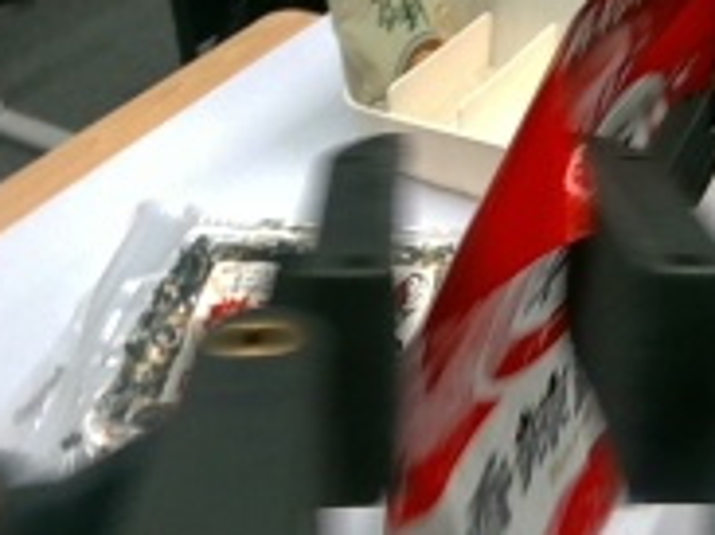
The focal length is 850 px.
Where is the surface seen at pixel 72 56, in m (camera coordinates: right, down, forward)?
(-0.744, -0.556, 2.272)

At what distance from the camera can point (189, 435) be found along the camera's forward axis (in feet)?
0.222

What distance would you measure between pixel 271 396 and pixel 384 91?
1.555 ft

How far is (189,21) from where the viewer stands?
1645 mm

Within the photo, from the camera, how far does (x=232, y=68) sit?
71.5 cm

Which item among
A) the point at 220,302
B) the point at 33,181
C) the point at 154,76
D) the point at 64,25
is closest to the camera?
the point at 220,302

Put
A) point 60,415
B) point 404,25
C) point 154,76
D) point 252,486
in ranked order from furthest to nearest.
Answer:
1. point 154,76
2. point 404,25
3. point 60,415
4. point 252,486

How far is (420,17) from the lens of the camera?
1.796ft

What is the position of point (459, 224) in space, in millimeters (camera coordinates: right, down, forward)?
(61, -25, 498)

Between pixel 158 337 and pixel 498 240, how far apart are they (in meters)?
0.345

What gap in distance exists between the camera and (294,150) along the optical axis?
0.579 metres

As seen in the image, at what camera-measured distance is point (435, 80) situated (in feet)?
1.771

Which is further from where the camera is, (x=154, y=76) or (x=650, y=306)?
(x=154, y=76)

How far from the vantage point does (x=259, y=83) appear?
0.656 meters

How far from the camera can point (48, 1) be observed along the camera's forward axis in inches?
101.15

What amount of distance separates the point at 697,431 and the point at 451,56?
1.612 ft

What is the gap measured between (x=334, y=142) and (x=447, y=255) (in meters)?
0.157

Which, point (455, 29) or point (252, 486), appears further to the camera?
point (455, 29)

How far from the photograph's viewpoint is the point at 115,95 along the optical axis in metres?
2.066

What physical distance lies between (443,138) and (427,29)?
10.6 centimetres

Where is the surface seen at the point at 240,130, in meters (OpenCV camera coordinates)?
(-0.081, -0.097, 0.603)

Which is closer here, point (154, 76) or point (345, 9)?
point (345, 9)

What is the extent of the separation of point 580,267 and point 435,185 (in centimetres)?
42.9
